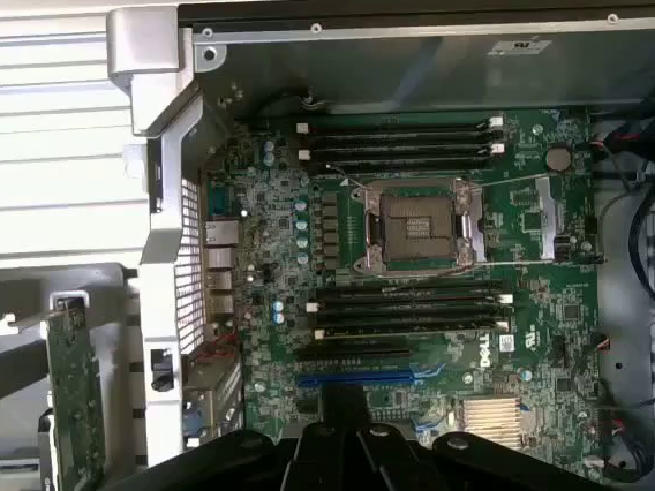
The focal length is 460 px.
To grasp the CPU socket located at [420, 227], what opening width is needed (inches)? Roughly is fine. The width across the CPU socket located at [420, 227] works out to 3 in.
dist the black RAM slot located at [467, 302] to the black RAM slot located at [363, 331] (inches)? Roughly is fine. The black RAM slot located at [467, 302] and the black RAM slot located at [363, 331] sit about 3 in from each other.
